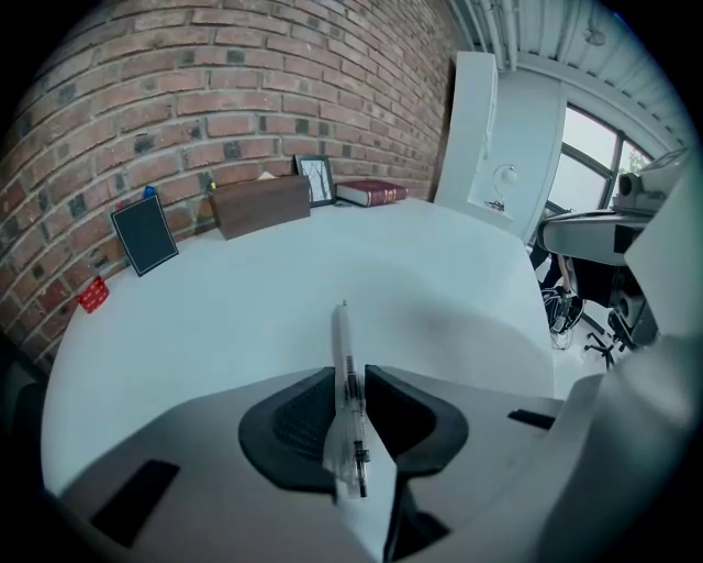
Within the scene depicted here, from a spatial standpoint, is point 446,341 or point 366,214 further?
point 366,214

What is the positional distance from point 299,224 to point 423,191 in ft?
3.682

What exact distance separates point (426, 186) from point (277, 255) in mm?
1276

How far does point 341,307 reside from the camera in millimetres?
164

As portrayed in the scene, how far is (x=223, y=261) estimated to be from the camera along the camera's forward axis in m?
0.216

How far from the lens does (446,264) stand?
24.9 cm

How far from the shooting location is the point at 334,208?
0.456 m

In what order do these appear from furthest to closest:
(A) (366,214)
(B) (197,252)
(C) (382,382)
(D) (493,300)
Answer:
(A) (366,214)
(B) (197,252)
(D) (493,300)
(C) (382,382)

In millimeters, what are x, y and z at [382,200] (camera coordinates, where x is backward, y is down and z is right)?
(-500, -263, 101)

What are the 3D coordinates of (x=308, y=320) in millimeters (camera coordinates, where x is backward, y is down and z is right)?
(-149, 35, -40)

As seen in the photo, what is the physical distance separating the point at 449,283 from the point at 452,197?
47.85 inches

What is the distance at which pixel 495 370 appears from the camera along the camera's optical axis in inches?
4.40

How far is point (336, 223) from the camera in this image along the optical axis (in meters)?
0.351

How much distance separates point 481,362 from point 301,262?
0.236 meters

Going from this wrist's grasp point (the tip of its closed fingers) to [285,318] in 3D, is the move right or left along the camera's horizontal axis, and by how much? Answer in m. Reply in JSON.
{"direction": "left", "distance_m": 0.070}

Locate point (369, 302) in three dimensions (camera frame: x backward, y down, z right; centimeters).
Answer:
(-17.2, 2.1, 1.9)

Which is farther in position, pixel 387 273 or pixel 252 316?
pixel 387 273

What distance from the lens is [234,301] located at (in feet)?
0.518

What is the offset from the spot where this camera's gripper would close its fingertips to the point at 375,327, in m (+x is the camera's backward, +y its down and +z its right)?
(-0.039, -0.013, 0.014)

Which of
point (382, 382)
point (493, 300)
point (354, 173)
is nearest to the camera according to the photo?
point (382, 382)

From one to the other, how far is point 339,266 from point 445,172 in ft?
4.267

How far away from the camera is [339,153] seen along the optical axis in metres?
0.476

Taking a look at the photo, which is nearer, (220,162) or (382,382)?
(382,382)

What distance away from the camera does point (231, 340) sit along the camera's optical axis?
124 mm

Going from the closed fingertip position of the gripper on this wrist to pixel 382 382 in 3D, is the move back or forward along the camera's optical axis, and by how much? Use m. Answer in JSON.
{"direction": "back", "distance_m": 0.027}

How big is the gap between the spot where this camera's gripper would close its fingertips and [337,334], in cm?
3.8

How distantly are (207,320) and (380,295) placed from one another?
0.608 ft
